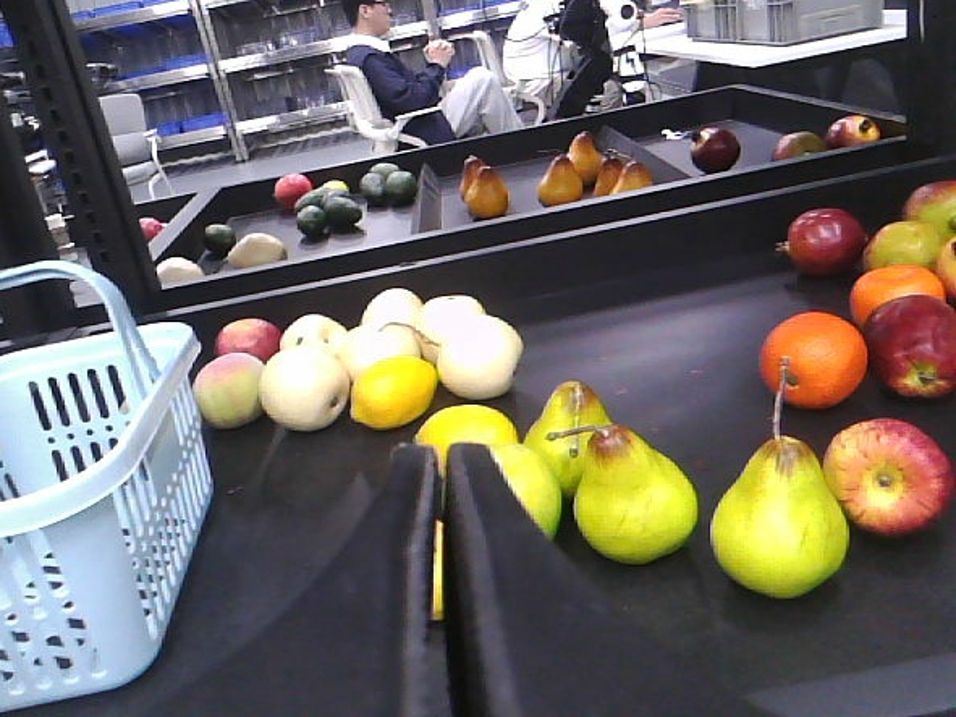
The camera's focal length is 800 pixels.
How far must the jaws travel forward to reach the level of the apple at column 885, row 470 (meters)? Just the number. 0.303
After going 0.5 meters forward, am I still short of the basket at column 67, row 483? Return a boolean. false
Work out how far left or right the basket at column 67, row 483 is from the claw. Give it in meters. Just the number. Use signs: + is right. -0.196
Which direction, left or right, aligns the end effector with the apple at column 885, row 470? right
